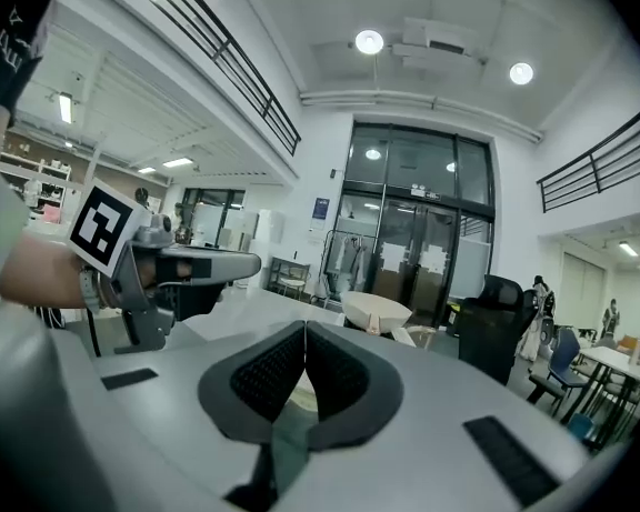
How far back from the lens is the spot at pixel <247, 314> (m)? 0.719 meters
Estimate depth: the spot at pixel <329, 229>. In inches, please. 130.9 inches
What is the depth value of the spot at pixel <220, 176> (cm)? 408.5 centimeters
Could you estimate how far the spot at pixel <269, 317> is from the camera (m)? 0.774 meters
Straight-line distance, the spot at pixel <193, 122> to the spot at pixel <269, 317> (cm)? 314.5 centimeters
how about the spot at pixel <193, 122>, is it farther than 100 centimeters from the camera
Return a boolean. True
